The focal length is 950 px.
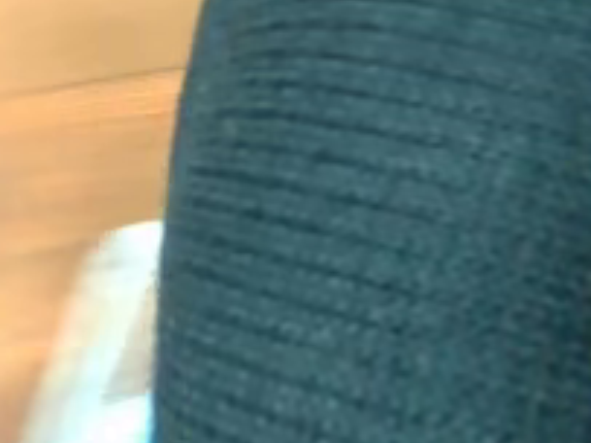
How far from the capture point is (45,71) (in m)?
0.921

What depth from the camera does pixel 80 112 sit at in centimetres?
89.7

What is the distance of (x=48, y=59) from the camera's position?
89.7 cm

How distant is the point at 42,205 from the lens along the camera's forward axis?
0.862 m

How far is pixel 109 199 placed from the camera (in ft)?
2.664
